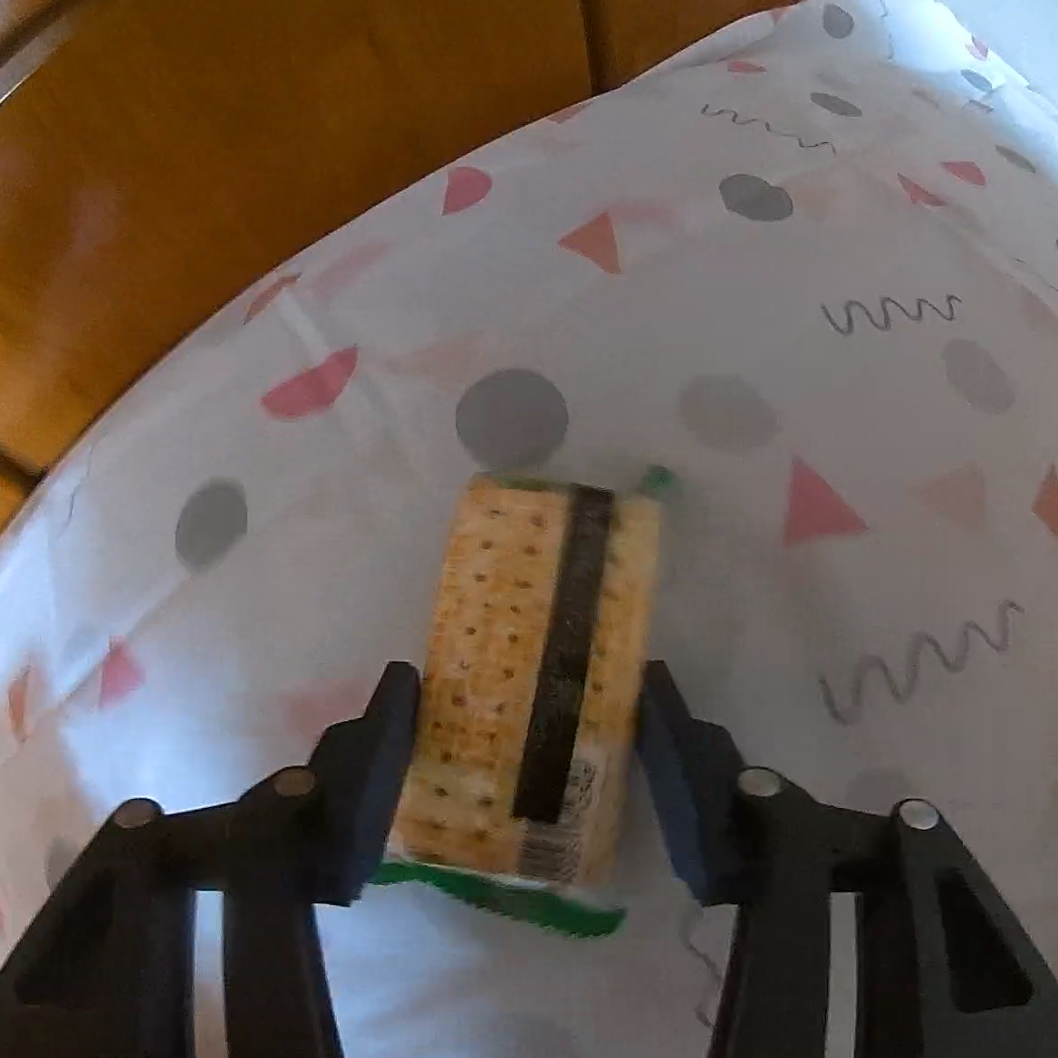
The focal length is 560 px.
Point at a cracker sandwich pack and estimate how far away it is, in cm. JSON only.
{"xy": [529, 639], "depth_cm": 11.3}
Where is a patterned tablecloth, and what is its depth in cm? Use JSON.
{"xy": [801, 404], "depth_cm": 14.5}
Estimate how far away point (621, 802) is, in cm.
9.9
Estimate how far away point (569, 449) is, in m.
0.15
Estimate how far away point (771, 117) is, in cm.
20.6
